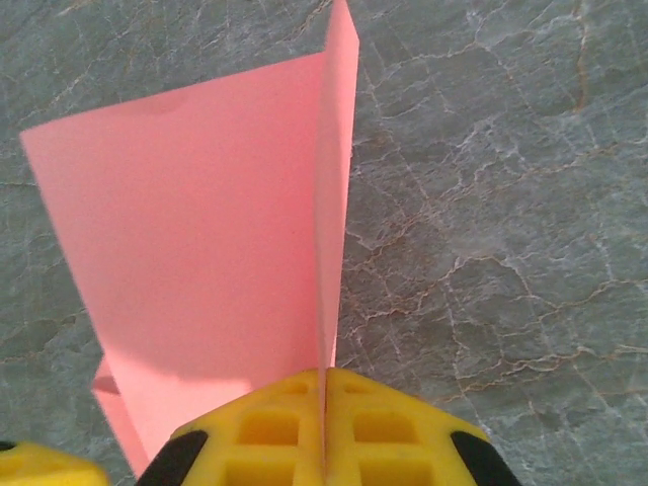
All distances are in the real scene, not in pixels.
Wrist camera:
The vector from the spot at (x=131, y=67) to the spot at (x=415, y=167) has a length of 6.3 in.
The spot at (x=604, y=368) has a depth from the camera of 4.6 in.
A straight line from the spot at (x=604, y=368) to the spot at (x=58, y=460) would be 6.5 in long.
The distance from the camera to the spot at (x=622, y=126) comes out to 4.8 in.
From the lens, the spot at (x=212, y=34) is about 7.4 in away.
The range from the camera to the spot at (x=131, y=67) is 8.1 in.
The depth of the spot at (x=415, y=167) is 5.7 in.
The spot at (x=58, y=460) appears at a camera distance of 4.6 in.
